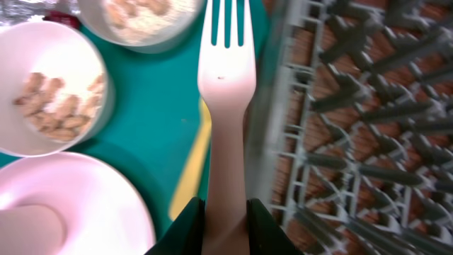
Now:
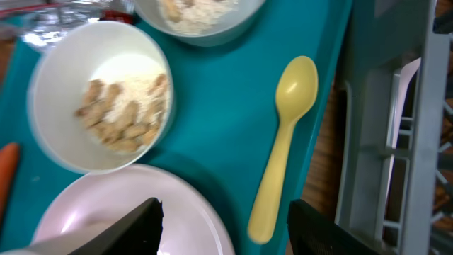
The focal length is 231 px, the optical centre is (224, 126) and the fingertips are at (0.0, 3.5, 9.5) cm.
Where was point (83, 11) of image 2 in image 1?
[28, 7]
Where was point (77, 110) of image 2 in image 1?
[16, 99]
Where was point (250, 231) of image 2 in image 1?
[170, 212]
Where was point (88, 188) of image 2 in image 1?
[23, 172]
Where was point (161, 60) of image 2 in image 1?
[99, 61]
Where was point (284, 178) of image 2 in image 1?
[202, 168]
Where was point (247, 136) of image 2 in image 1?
[174, 132]
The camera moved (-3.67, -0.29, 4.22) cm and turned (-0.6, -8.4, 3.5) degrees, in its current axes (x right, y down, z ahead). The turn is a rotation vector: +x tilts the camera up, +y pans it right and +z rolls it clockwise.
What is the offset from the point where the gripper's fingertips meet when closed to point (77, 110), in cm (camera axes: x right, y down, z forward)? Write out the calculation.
Same point in image 1: (16, 99)
Lens distortion: small
With the camera's turn undone = (16, 99) rotated by (0.6, 8.4, -3.5) degrees = (69, 110)
Parallax in x = 69 - 77 = -8 px, too small to triangulate
Estimated depth ≈ 21.4 cm
Right of the camera ≈ -13.8 cm
Down from the camera ≈ -1.5 cm
Offset = (right, down, depth) - fingertips = (-13.8, -1.5, 21.4) - (0.0, 3.5, 9.5) = (-13.8, -5.0, 11.9) cm
Between the fingers? no
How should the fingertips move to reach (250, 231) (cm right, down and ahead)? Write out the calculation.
Same point in image 1: (170, 212)
Lens distortion: small
With the camera's turn undone = (170, 212) rotated by (0.6, 8.4, -3.5) degrees = (210, 209)
Parallax in x = 210 - 250 = -40 px
Pixels from centre = 210 - 224 = -14 px
Depth = (focal length × move right - pixels from centre × move ahead) / parallax = (231 × (-3.67) - (-14) × 4.22) / (-40) = (-847.77 - (-59.08)) / (-40) = -788.69 / (-40) = 19.7 cm
Right of the camera = (x - centre x) × depth / focal length = (250 - 224) × 19.7 / 231 = 2.2 cm
Down from the camera = (y - centre y) × depth / focal length = (231 - 126) × 19.7 / 231 = 9.0 cm
Offset = (right, down, depth) - fingertips = (2.2, 9.0, 19.7) - (0.0, 3.5, 9.5) = (2.2, 5.5, 10.2) cm
Between the fingers? no
